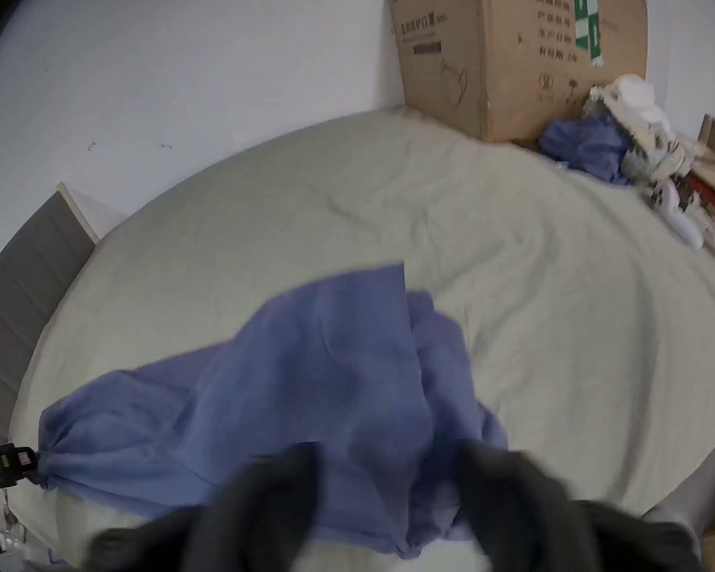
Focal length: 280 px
The camera's distance to the spot at pixel (583, 464) comes out to 11 cm.
The camera's distance to the spot at pixel (593, 472) comes out to 10 cm.
The spot at pixel (370, 196) appears at a camera distance of 39 cm.
The spot at pixel (234, 194) is farther from the camera than the spot at pixel (365, 167) by 9 cm.
